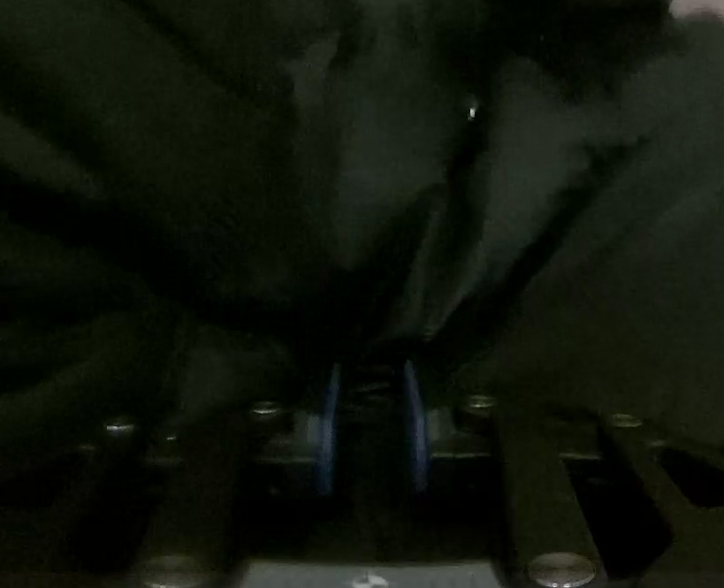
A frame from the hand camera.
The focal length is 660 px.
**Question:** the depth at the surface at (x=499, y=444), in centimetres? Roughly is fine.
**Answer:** Approx. 8 centimetres.

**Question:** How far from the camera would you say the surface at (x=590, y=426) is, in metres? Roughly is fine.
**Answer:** Approx. 0.09 metres.

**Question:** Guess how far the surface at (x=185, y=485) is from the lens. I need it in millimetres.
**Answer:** Approx. 75 millimetres.

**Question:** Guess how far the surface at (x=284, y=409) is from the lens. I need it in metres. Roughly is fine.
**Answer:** Approx. 0.10 metres.

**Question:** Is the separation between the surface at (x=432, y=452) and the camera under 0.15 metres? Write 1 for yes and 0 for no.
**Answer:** 1

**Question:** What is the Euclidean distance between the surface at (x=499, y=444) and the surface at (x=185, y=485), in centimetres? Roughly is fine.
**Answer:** Approx. 4 centimetres.

